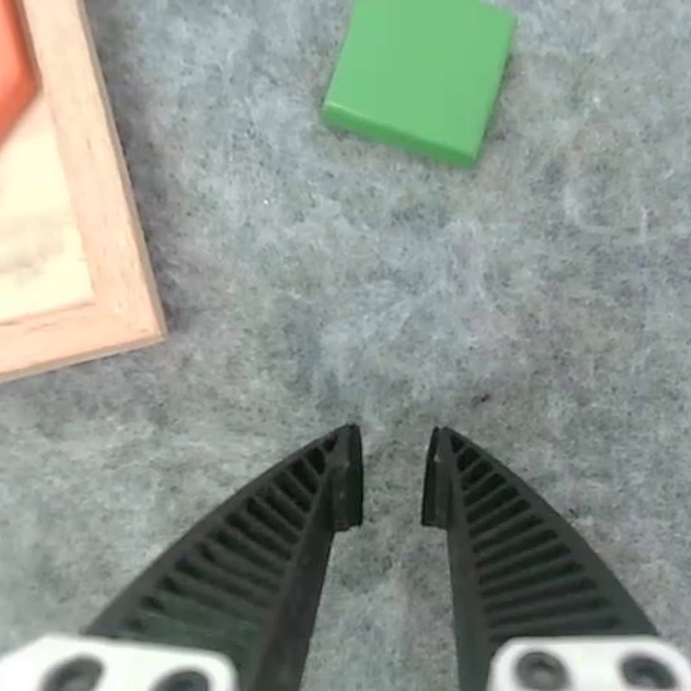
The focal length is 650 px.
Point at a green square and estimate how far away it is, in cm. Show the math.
Pixel: (422, 71)
Edges: (343, 45), (497, 92)
Size in the image = √((497 - 343)² + (92 - 45)²) = 161 px
Real size ≈ 3.5 cm
Depth = focal length · real size / size in the image = 650 · 3.5 / 161 = 14.1 cm
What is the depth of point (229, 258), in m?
0.14
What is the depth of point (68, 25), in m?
0.13
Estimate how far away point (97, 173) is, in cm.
13.1
